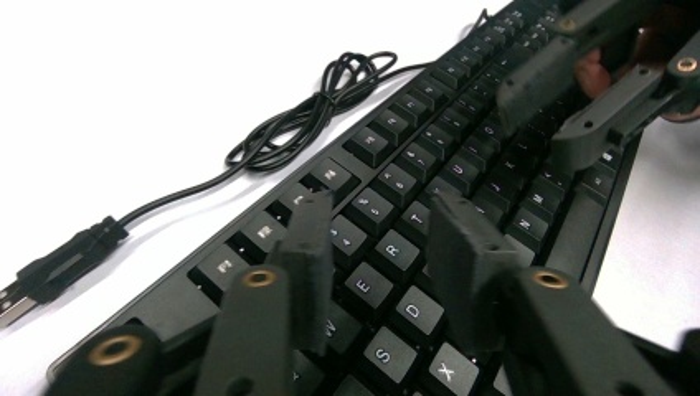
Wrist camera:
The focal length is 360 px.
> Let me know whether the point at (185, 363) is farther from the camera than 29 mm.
yes
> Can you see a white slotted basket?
no
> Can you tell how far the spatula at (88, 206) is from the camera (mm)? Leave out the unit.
spatula not found
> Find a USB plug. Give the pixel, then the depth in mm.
(50, 271), 123 mm
